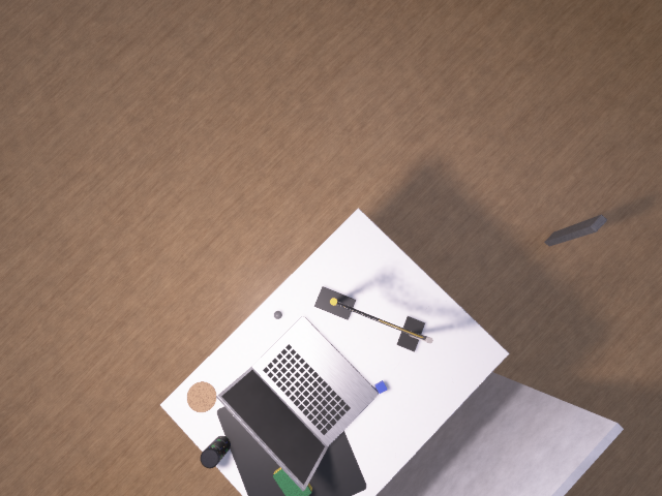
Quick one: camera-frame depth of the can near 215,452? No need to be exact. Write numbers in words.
one hundred twenty-seven centimetres
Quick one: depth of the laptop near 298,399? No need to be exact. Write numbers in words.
one hundred forty centimetres
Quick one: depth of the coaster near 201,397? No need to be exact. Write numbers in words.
one hundred forty-one centimetres
